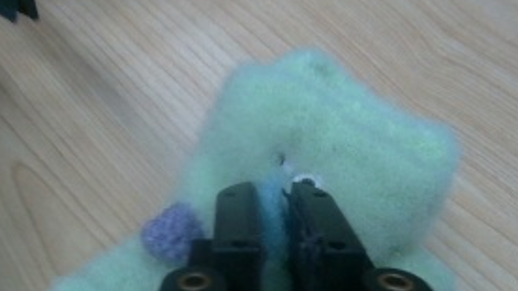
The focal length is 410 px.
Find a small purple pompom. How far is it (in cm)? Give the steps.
Location: (171, 231)
Endpoints: (152, 253), (197, 219)
Size in the image = √((197 − 152)² + (253 − 219)²) = 56 px
Physical size ≈ 1.2 cm
Depth = focal length × physical size ÷ size in the image = 410 × 1.2 ÷ 56 = 8.8 cm
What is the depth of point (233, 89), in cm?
10.0
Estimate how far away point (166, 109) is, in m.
0.17
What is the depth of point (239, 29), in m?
0.19
